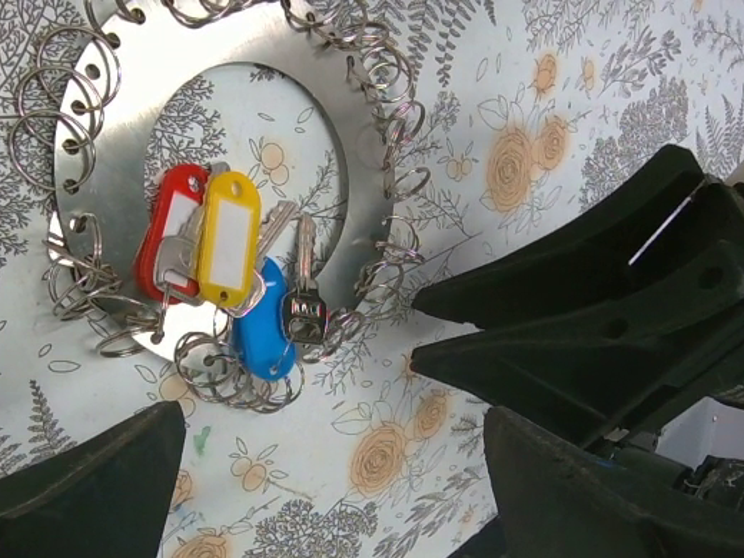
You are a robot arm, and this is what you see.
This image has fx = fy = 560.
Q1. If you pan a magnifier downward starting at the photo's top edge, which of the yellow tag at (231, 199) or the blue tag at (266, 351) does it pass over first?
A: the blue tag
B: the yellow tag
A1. B

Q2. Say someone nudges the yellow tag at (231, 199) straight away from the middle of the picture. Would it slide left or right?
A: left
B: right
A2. A

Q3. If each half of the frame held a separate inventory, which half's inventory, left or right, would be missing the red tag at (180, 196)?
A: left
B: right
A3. B

